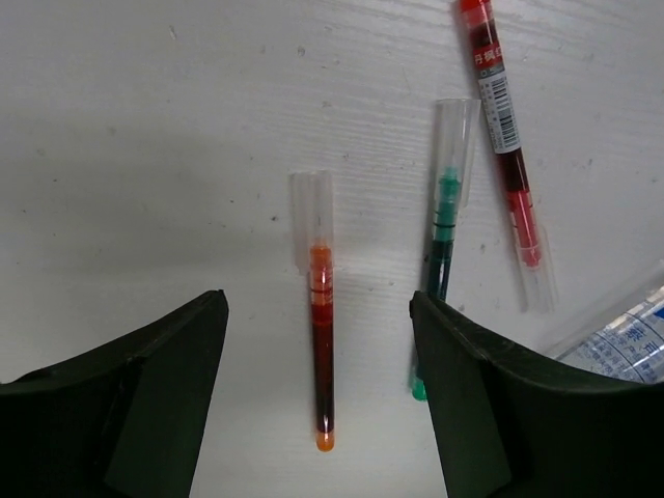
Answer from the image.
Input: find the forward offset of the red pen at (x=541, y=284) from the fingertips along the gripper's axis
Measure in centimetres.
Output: Roughly 2.8 cm.
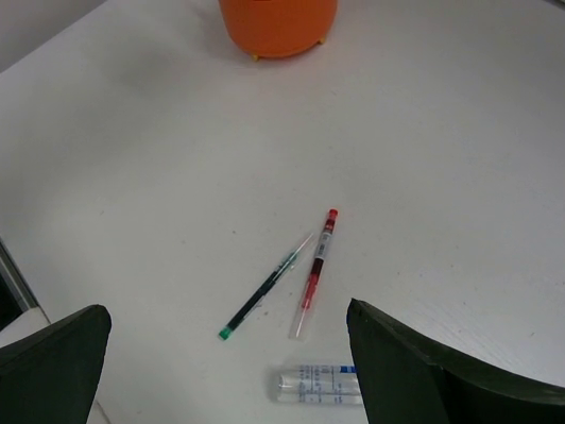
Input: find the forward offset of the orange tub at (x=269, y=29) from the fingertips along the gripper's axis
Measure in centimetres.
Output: Roughly 43.3 cm.
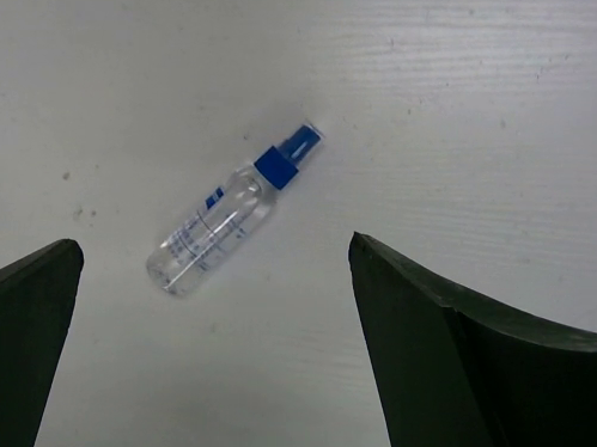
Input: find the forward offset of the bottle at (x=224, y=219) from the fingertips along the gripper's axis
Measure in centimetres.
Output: Roughly 7.8 cm.
